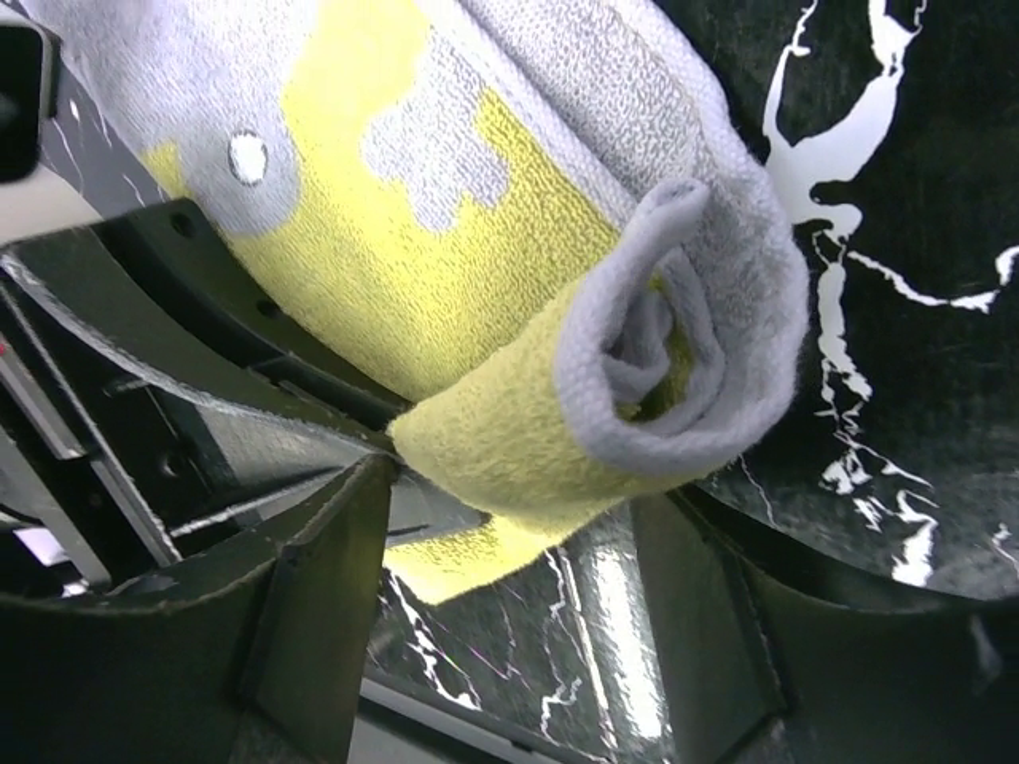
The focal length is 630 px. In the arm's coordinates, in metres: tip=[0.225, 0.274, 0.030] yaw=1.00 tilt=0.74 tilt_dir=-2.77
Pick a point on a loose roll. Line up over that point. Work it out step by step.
Loose roll: pixel (685, 350)
Going straight down, the gripper lands at: (555, 435)
Offset right in the picture: about 0.039 m
Offset up in the picture: about 0.039 m
Picture right, in the arm's axes = (cos(yaw), sin(yaw)) = (cos(1.00), sin(1.00)) = (0.540, 0.841)
Picture up, in the arm's axes = (-sin(yaw), cos(yaw)) = (-0.841, 0.540)
Move = offset right * picture right + offset up * picture up = 0.039 * (0.540, 0.841) + 0.039 * (-0.841, 0.540) = (-0.012, 0.054) m
Goal = tip + move = (0.225, 0.274) + (-0.012, 0.054) = (0.213, 0.328) m
Length of the move = sqrt((-0.012)^2 + 0.054^2) = 0.055 m
Already lined up (within 0.02 m)? 0.055 >= 0.02, so no
